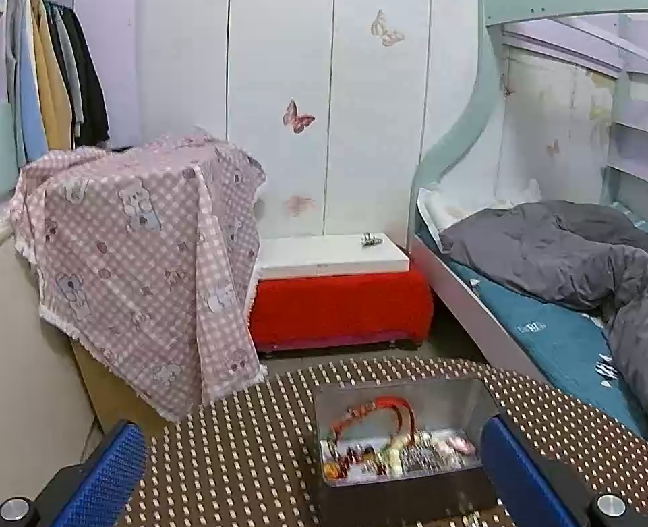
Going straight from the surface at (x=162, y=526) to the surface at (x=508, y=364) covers 1.031 metres.
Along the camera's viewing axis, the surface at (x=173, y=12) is 1.293 metres out.
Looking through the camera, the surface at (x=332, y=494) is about 0.231 metres away.
